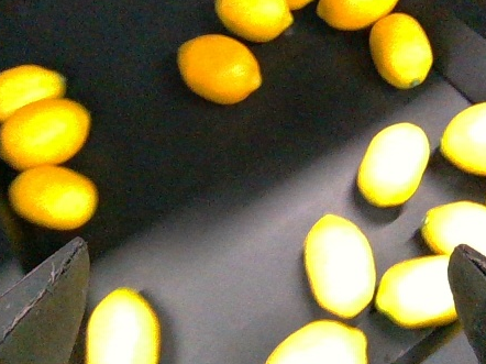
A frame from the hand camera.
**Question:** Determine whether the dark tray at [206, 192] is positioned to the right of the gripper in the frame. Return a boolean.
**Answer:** false

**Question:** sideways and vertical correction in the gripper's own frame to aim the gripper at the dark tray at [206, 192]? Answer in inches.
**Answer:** Move the gripper 1.4 inches to the left and 7.0 inches down.

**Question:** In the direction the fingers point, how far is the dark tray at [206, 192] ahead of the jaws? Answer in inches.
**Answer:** Roughly 11.2 inches ahead of the tips.

